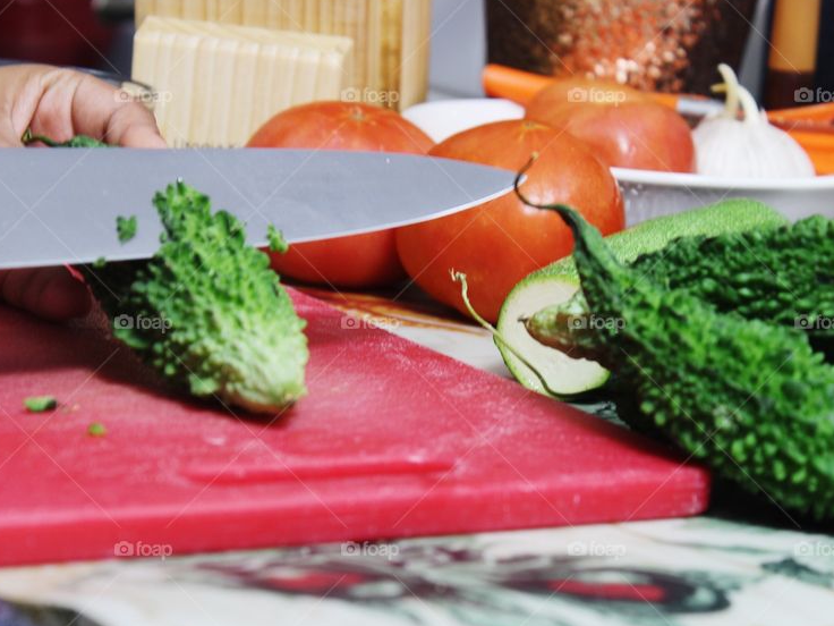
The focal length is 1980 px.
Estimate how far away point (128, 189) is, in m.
0.598
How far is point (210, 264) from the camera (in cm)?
55.2
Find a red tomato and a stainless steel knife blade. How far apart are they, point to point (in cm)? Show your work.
Red tomato: at (505, 218), depth ~ 67.8 cm
Stainless steel knife blade: at (125, 185), depth ~ 60.0 cm
Difference across the image ~ 12.2 cm
Depth difference = 67.8 - 60.0 = 7.8 cm
Distance = sqrt(difference across the image**2 + depth difference**2) = sqrt(12.2**2 + 7.8**2) = 14.5 cm
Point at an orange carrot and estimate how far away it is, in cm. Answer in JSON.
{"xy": [814, 112], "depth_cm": 90.5}
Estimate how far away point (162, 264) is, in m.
0.563
